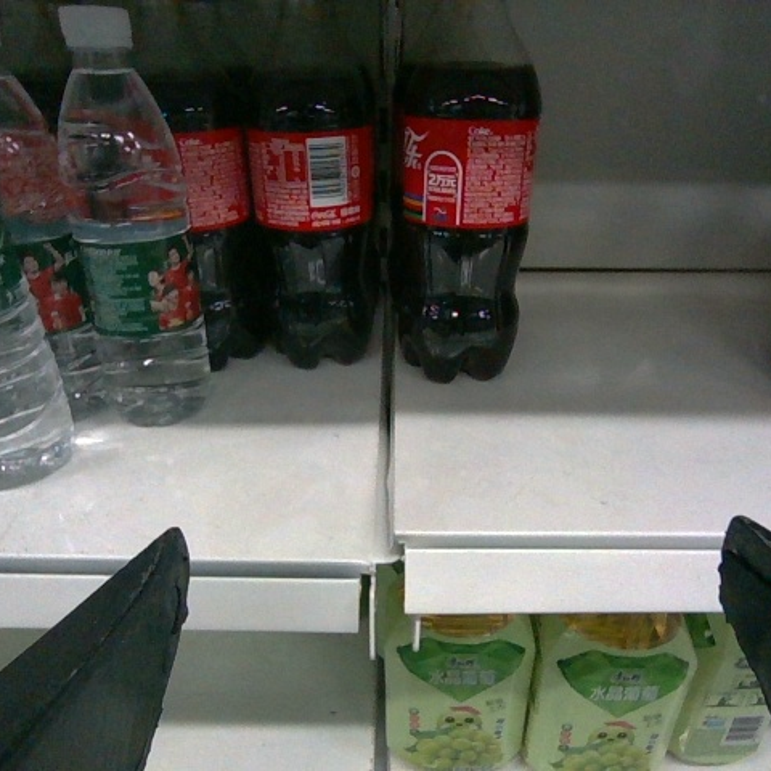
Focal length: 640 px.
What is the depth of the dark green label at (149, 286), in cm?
34.1
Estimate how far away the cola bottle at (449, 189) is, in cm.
37.4
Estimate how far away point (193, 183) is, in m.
0.378
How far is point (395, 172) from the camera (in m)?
0.398
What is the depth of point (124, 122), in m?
0.319
